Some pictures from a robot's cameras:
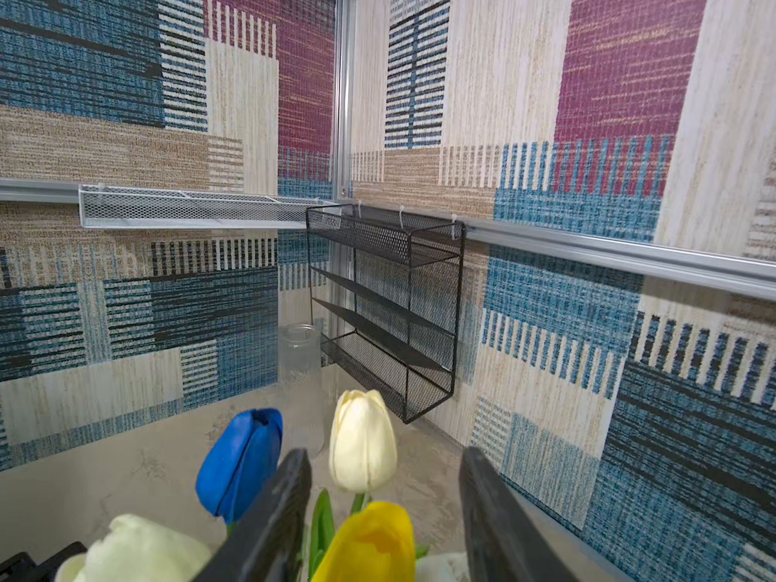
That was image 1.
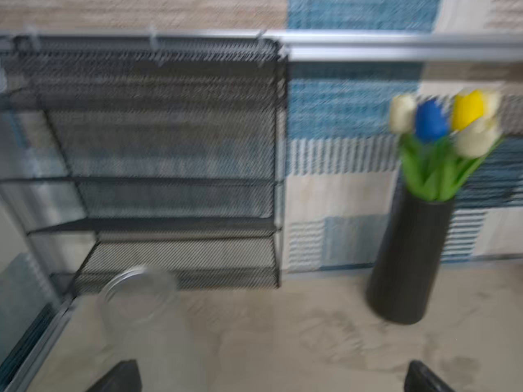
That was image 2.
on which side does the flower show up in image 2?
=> right
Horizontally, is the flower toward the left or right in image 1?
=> left
